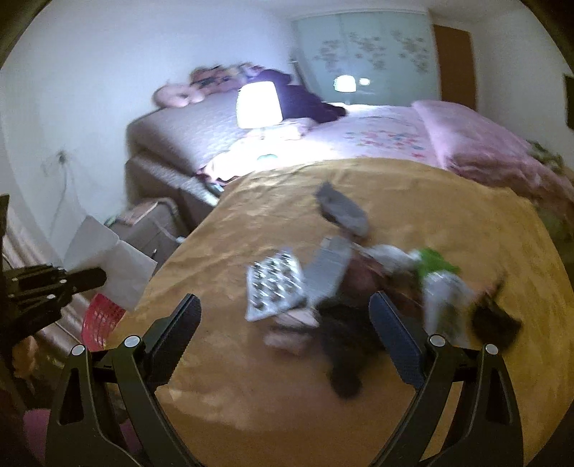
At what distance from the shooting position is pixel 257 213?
33.0 centimetres

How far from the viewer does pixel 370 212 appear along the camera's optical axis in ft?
0.934

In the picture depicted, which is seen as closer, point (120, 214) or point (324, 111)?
point (120, 214)

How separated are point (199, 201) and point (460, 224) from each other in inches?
38.41

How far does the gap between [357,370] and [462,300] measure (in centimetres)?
9.4

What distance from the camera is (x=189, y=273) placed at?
25.4 cm

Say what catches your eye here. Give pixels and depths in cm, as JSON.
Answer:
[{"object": "white printed bag", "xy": [445, 305], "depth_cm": 12.0}, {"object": "green scrap", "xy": [435, 264], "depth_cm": 17.4}, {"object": "grey box", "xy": [330, 268], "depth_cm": 18.9}, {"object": "tissue", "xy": [111, 266], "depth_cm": 16.0}, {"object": "silver blister pack", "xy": [274, 285], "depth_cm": 19.5}, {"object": "dark wrapper", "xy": [341, 353], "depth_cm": 13.1}]

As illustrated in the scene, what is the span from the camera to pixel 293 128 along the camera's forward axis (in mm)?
1165

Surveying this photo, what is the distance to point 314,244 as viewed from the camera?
0.845 ft

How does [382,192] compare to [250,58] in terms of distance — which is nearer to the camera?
[382,192]

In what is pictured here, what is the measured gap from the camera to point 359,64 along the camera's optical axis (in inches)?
99.55

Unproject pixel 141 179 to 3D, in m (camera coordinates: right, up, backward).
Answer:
(-0.813, 0.320, -1.031)

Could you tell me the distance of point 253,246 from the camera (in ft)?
0.899

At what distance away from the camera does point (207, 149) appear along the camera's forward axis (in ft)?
3.455

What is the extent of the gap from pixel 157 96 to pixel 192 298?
1.523 metres

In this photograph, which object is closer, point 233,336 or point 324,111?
point 233,336

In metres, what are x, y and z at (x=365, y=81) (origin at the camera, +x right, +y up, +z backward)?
(1.251, 2.426, -2.679)

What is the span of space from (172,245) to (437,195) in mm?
1081
